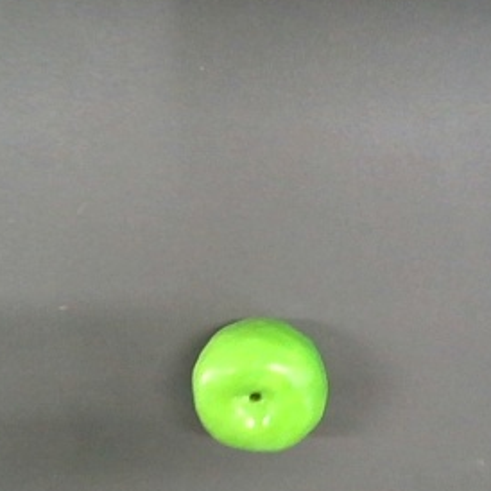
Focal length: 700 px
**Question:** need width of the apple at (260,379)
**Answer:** 3.0 in or so.

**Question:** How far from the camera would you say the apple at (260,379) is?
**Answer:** It's roughly 15.1 in from the lens.

